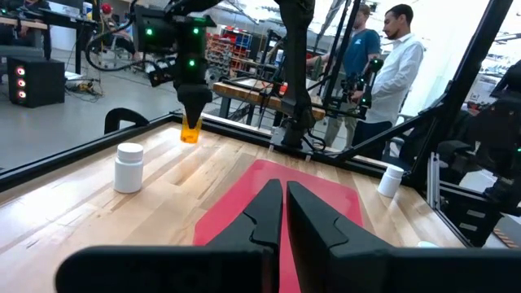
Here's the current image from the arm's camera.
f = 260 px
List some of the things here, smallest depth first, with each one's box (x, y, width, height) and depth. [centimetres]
wooden workbench: [0, 124, 462, 169]; 32.1 cm
white pill bottle: [114, 142, 29, 52]; 39.2 cm
white pill bottle: [378, 165, 26, 33]; 61.8 cm
black speaker box: [7, 57, 58, 51]; 267.2 cm

